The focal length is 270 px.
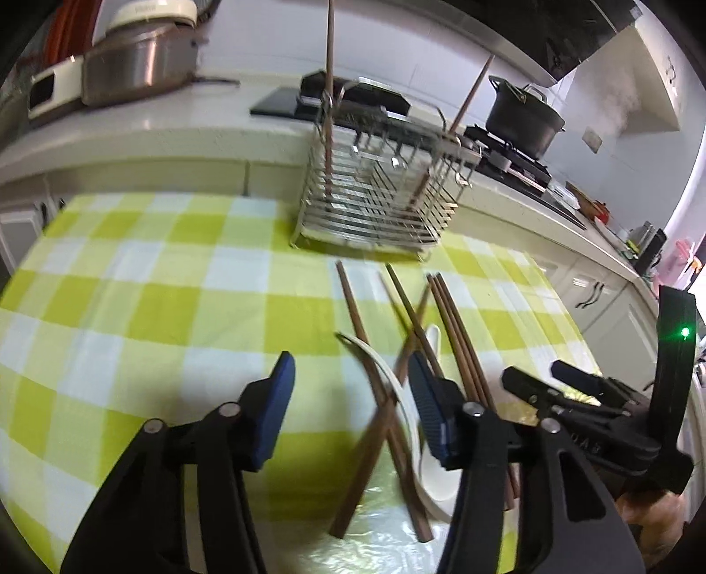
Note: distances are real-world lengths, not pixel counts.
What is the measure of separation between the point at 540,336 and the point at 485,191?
0.213 metres

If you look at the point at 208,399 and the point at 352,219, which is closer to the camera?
the point at 208,399

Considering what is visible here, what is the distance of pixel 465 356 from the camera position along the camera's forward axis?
0.232 meters

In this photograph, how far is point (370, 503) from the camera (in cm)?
12.9

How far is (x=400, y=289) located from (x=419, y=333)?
5.7cm

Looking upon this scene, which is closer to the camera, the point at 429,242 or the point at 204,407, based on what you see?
the point at 204,407

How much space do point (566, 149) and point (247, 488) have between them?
1.504 m

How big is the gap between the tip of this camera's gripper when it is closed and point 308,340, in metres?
0.080

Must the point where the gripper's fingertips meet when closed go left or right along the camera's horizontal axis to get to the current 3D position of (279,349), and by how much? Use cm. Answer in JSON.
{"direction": "left", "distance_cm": 5.3}

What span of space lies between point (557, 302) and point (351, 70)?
818 millimetres

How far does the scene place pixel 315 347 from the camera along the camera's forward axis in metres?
0.201

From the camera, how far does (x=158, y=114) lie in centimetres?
25.1

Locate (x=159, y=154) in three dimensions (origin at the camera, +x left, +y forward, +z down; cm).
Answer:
(22.5, 23.0, -15.9)

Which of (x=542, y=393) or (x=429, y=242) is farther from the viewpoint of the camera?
(x=429, y=242)

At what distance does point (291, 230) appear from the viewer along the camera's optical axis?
0.964 feet

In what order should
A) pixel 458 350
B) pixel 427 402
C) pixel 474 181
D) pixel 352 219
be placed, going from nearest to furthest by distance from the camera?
pixel 427 402 → pixel 458 350 → pixel 352 219 → pixel 474 181

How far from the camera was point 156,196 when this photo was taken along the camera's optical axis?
27.5 cm

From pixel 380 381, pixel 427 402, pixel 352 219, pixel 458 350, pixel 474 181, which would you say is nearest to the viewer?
pixel 427 402

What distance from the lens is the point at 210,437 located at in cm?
6.2

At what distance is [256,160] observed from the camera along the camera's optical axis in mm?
267

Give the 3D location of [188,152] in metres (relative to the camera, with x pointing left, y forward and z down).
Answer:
(0.187, 0.240, -0.158)

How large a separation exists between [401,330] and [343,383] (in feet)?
0.254

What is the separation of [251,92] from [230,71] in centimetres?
30.1

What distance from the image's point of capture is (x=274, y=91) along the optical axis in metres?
0.457

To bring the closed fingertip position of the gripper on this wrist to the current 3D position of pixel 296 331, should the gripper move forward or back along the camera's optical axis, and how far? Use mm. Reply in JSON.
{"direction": "forward", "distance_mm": 76}

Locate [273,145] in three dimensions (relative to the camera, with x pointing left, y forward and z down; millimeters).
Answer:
(85, 258, -158)

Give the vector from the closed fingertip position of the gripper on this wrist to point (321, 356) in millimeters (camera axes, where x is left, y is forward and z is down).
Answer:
(22, 67, 13)
